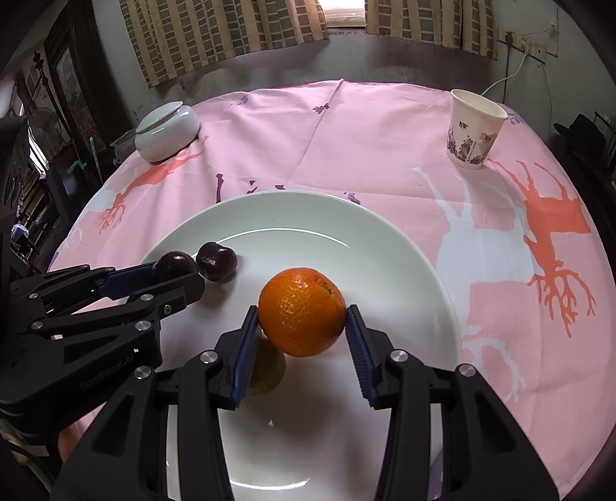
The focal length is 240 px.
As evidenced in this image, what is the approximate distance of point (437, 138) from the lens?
0.850ft

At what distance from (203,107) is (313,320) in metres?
0.619

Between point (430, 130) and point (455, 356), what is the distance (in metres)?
0.304

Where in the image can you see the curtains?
(216, 34)

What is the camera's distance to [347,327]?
4.28 inches

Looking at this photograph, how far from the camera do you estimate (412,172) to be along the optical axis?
0.756 ft

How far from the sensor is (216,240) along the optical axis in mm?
196

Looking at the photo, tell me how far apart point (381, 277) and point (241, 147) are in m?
0.277

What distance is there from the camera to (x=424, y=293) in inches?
5.16

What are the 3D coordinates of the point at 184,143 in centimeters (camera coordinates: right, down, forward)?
(-22.4, -20.3, 36.8)

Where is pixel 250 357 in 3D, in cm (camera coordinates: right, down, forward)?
(-2.3, 4.3, 8.9)

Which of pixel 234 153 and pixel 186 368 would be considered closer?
pixel 186 368

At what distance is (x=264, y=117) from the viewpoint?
362mm

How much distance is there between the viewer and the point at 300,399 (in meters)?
0.127

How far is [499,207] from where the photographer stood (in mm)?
179

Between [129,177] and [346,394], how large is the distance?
51.1cm

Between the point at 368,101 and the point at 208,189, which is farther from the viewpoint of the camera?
the point at 368,101

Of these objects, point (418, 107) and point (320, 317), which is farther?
point (418, 107)
